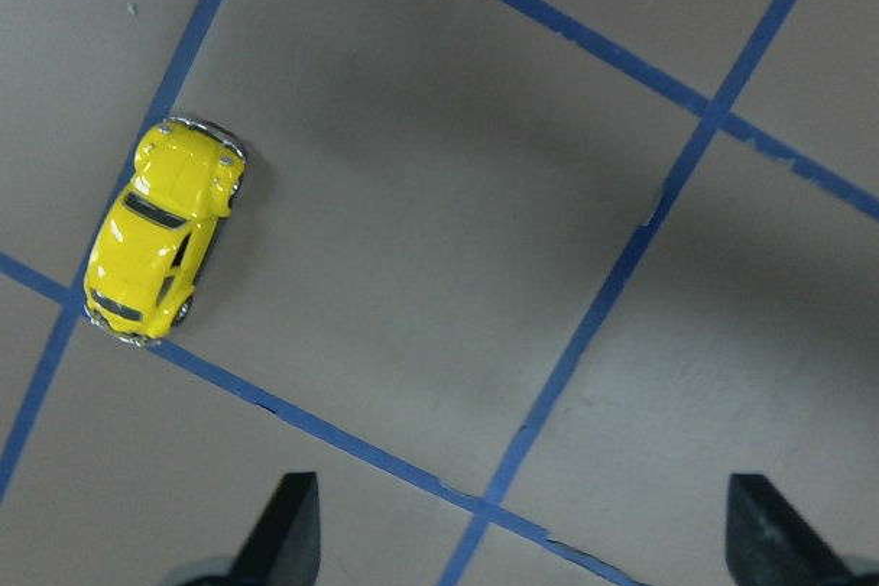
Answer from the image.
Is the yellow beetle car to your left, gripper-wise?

Yes

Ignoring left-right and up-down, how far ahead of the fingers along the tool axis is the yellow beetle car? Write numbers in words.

Six inches

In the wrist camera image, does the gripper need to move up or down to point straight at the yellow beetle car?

Up

